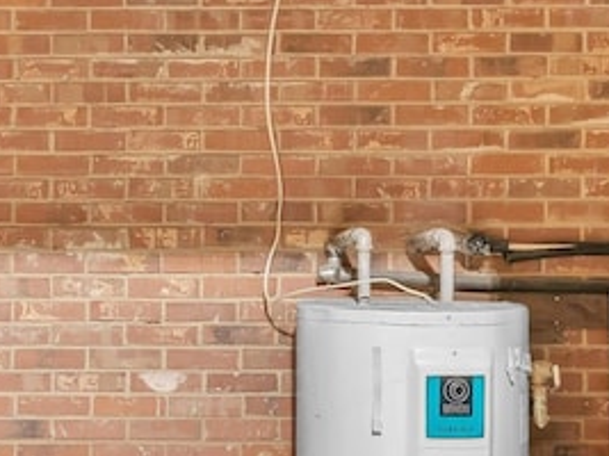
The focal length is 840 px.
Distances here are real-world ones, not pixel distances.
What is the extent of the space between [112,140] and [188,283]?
45 cm

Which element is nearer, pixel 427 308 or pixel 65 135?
pixel 427 308

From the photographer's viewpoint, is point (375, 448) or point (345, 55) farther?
point (345, 55)

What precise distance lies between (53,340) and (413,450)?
3.36 feet

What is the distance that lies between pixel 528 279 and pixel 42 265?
1.35 metres

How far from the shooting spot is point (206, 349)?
234cm

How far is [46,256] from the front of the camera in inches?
89.7

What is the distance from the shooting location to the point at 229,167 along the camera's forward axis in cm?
239

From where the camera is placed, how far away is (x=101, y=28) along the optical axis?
2.36 metres

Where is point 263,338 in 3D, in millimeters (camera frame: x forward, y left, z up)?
(2367, 117, -310)

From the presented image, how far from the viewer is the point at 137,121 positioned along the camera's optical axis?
92.8 inches

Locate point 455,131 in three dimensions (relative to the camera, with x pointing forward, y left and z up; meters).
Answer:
(2.50, -0.40, 0.26)

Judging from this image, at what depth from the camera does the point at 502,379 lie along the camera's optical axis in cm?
195

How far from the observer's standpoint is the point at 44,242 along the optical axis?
2.28 m

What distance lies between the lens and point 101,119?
2.34 m

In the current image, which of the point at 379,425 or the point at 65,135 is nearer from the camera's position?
the point at 379,425

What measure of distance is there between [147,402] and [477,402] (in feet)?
2.97

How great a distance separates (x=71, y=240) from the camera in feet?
7.53

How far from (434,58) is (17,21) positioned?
117 cm

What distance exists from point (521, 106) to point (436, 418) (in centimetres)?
103

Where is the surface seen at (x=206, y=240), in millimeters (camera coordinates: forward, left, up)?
(2363, 276, -35)
